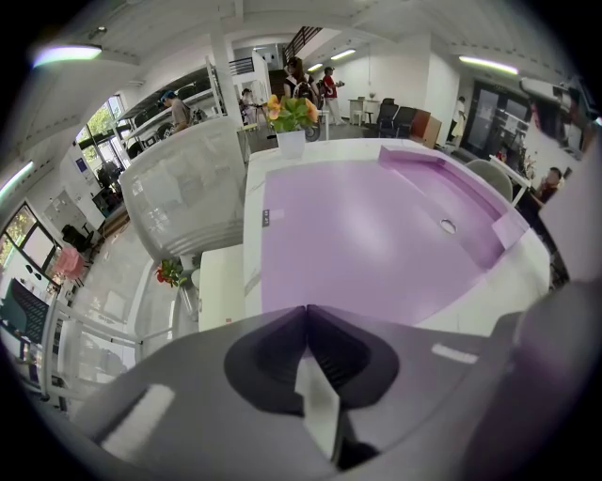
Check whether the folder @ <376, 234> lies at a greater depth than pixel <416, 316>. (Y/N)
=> Y
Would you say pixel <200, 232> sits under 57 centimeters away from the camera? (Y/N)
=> Y
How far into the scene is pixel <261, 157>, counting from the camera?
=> 37.7 centimeters
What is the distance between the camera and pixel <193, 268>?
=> 43.2 centimeters
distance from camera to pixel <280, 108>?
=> 23.8 centimeters
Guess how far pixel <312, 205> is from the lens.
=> 20.4 centimeters
